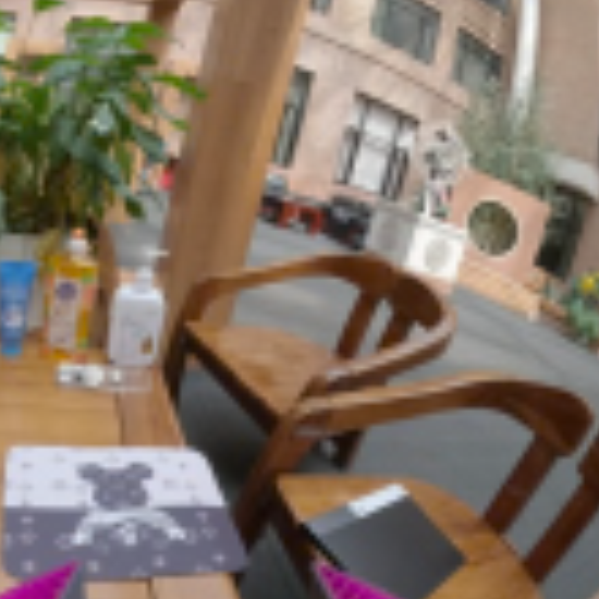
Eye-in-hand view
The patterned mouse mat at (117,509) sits 0.44 m from the camera.
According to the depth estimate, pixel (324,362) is 1.55 m from the camera.
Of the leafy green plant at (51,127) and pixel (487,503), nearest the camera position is the leafy green plant at (51,127).
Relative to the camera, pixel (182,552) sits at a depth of 0.42 m.
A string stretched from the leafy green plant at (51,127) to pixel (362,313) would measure 1.14 m.
